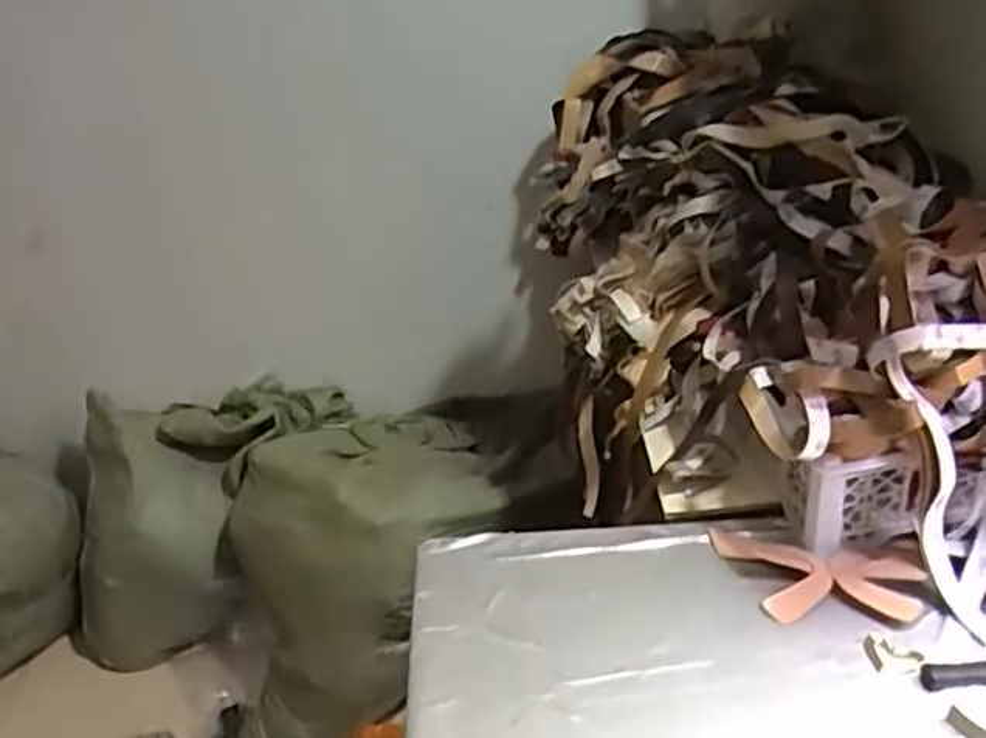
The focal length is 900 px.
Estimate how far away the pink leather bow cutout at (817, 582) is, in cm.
93.6
